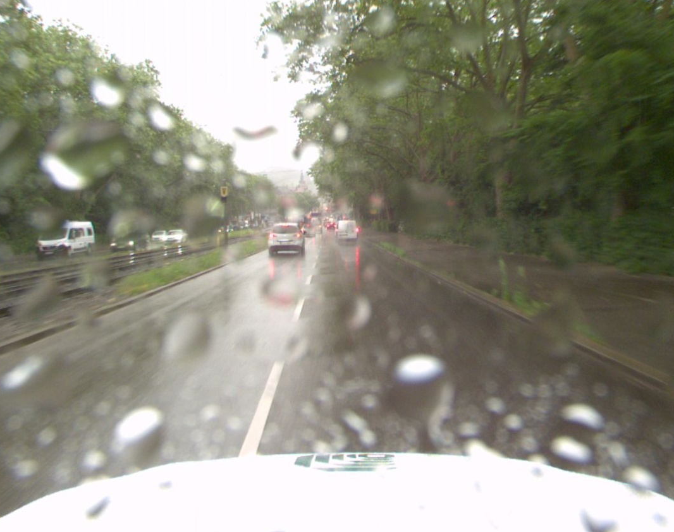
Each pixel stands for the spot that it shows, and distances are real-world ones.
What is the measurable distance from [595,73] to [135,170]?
65556 mm

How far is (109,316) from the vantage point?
1085 cm

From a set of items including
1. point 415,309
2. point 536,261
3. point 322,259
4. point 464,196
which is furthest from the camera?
point 464,196

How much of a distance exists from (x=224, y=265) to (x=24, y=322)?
13.6m

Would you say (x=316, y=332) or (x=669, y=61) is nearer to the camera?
(x=316, y=332)

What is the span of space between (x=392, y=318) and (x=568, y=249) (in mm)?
10827

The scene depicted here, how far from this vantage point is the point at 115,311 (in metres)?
11.3

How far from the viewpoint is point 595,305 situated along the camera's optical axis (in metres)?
9.90

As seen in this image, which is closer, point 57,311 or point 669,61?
point 57,311

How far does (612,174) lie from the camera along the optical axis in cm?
1440

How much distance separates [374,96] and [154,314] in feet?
103

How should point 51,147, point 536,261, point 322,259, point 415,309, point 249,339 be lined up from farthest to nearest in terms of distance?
1. point 51,147
2. point 322,259
3. point 536,261
4. point 415,309
5. point 249,339

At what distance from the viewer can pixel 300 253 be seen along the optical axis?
30947mm

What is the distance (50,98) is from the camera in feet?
165

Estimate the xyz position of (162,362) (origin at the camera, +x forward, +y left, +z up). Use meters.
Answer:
(6.92, 1.94, -1.05)

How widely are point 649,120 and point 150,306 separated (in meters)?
11.0

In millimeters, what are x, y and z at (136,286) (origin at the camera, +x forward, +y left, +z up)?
(14293, 4651, -447)

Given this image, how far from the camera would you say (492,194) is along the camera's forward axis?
2929 cm

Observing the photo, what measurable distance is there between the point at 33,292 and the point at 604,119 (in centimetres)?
1476

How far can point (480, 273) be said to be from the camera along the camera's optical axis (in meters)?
16.5

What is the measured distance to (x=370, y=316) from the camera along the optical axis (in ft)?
33.1

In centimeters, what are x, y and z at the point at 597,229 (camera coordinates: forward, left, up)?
(1713, -729, 104)

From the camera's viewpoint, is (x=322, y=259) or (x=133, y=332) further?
(x=322, y=259)
